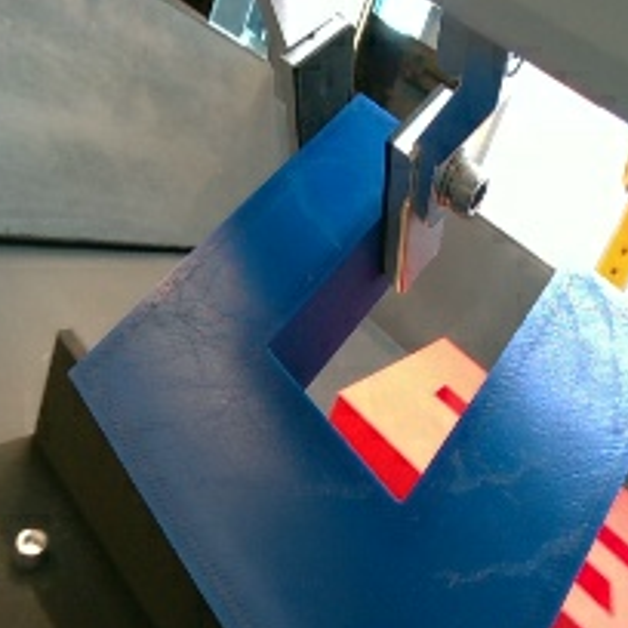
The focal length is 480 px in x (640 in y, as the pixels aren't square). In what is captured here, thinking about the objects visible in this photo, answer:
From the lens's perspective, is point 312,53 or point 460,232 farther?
point 460,232

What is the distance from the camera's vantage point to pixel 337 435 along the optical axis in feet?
0.48

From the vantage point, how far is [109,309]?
1.103ft

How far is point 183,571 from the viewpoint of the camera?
0.17 metres

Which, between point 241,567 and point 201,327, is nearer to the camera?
point 241,567

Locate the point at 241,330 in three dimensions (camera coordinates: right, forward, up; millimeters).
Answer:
(-24, 165, -4)

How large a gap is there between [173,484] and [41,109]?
1.033ft

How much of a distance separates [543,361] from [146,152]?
1.280 feet

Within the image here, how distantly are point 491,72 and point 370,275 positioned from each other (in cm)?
7.3

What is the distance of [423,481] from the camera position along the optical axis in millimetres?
138

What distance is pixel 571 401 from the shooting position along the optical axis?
0.473 ft

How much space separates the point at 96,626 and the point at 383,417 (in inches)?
6.52

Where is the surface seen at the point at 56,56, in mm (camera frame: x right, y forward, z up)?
(-203, 387, 153)

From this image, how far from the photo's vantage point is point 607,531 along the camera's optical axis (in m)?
0.33

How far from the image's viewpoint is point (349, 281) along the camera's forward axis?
0.18 m

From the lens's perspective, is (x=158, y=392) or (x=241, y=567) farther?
(x=158, y=392)

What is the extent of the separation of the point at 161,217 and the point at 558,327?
37.0 centimetres

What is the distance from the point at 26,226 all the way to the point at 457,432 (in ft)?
1.05

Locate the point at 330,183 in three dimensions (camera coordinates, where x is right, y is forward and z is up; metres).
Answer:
(0.007, 0.193, 0.039)

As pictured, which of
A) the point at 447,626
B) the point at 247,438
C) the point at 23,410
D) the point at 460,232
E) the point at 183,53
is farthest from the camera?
the point at 460,232

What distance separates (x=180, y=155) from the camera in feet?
1.57

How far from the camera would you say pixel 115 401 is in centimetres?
15.7

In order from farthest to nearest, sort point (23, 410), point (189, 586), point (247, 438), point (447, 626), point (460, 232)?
point (460, 232) > point (23, 410) > point (189, 586) > point (247, 438) > point (447, 626)
